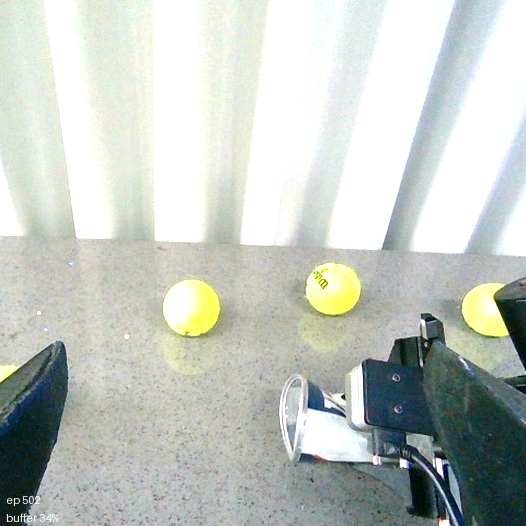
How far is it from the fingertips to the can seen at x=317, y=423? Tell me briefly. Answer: That's about 24.2 centimetres.
